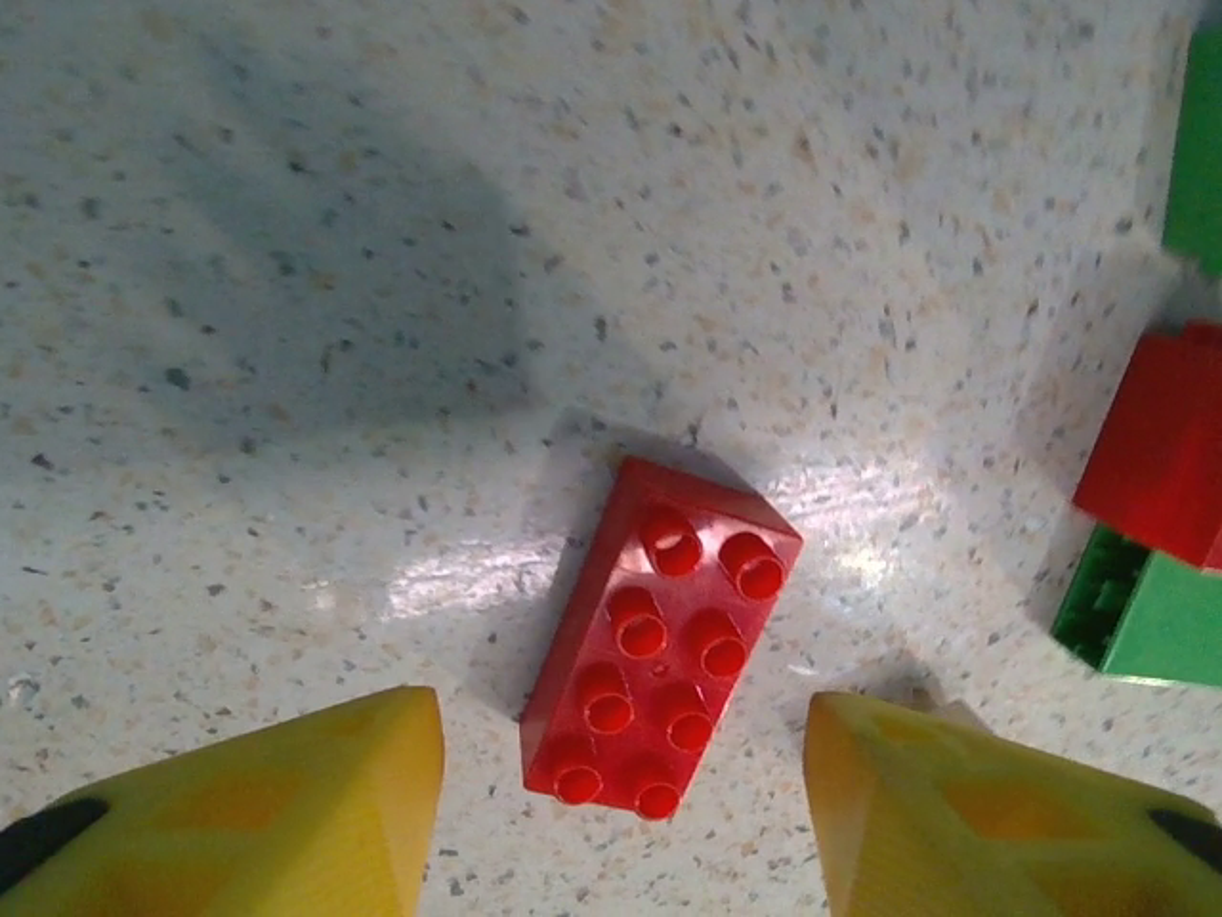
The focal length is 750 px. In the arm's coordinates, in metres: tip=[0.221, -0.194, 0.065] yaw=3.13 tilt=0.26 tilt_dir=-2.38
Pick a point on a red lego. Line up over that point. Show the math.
Red lego: at (659, 660)
Spot straight below the gripper: (575, 571)
Gap right in the image ≈ 0.014 m
Gap up in the image ≈ -0.014 m
Image right, in the arm's axes = (cos(yaw), sin(yaw)) = (cos(3.13), sin(3.13)) = (-1.000, 0.012)
Image up, in the arm's axes = (-sin(yaw), cos(yaw)) = (-0.012, -1.000)
Move = gap right × image right + gap up × image up = 0.014 × (-1.000, 0.012) + (-0.014) × (-0.012, -1.000) = (-0.014, 0.014) m
New position = tip + move = (0.221, -0.194) + (-0.014, 0.014) = (0.207, -0.180) m
Length of the move = √((-0.014)² + 0.014²) = 0.01980 m
Lined up before moving (within 0.02 m)? 0.01980 < 0.02, so yes
